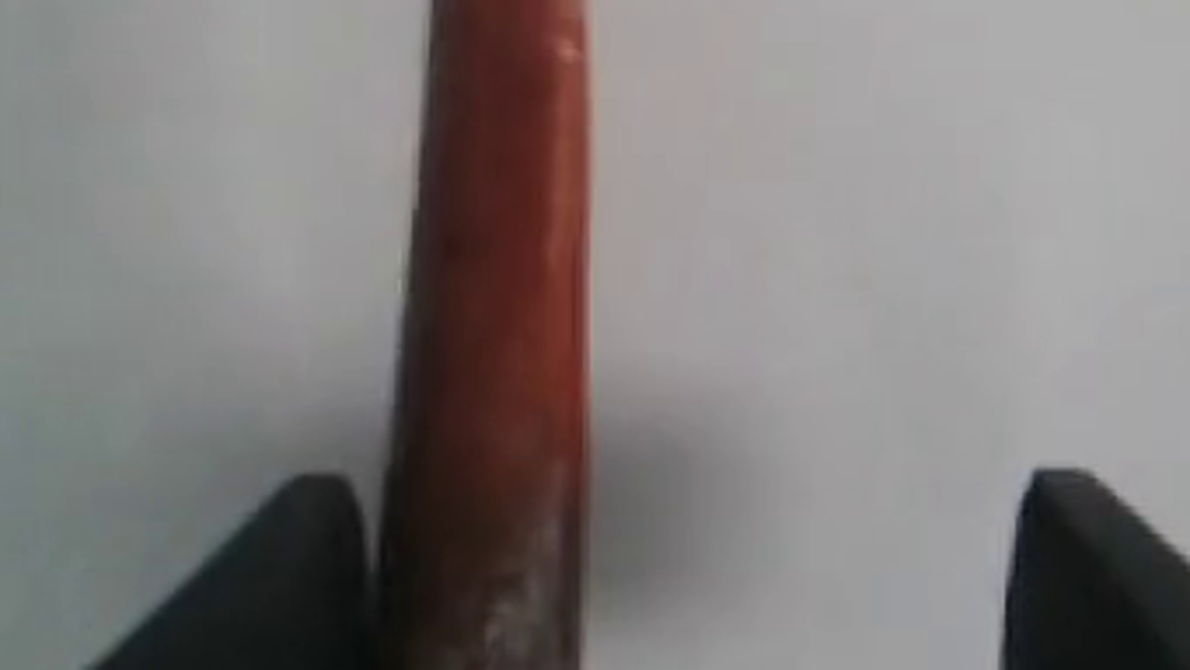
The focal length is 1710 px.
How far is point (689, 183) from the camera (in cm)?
12.6
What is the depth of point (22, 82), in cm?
12.2
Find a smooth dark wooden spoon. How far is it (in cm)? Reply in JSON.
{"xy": [483, 518], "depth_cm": 10.7}
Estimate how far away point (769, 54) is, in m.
0.122
